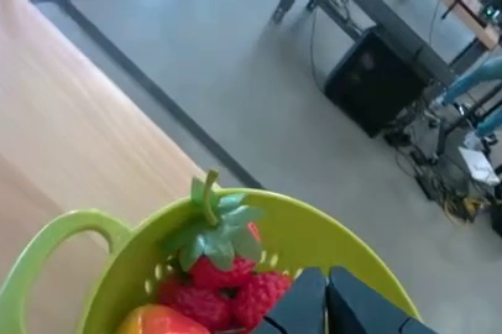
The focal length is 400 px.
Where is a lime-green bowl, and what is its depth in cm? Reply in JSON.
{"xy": [306, 239], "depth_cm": 19.9}
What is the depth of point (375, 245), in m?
2.071
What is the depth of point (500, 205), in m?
2.979
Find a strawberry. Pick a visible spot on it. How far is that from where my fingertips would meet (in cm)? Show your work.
Where the fingertips would meet: at (333, 288), depth ≈ 10.9 cm
Strawberry: at (265, 288), depth ≈ 16.8 cm
Ahead = object depth - fingertip depth = 16.8 - 10.9 = 5.9 cm
Right of the fingertips ≈ -2.3 cm
Down from the fingertips ≈ 1.0 cm
Distance = √(ahead² + right² + down²) = √(5.9² + (-2.3)² + 1.0²) = 6.4 cm
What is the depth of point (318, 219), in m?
0.194
